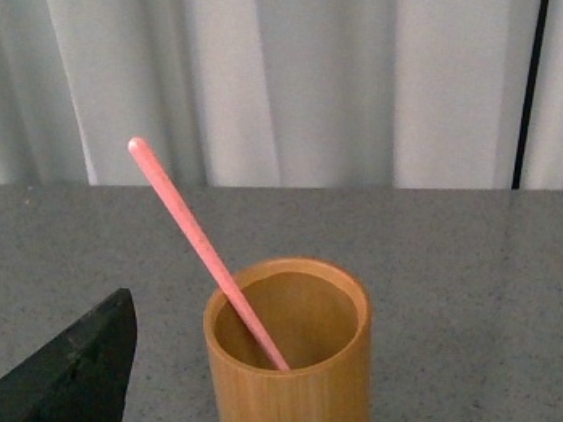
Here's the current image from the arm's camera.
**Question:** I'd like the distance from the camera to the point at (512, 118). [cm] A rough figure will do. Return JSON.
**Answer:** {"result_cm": 59}

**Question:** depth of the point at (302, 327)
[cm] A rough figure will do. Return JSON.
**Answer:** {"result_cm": 36}

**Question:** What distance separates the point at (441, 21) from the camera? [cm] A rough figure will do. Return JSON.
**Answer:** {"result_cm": 54}

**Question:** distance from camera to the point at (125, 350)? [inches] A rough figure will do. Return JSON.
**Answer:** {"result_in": 4}

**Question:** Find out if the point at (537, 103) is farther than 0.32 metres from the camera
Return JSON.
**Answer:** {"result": true}

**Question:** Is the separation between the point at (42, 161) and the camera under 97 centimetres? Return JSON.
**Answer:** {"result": true}

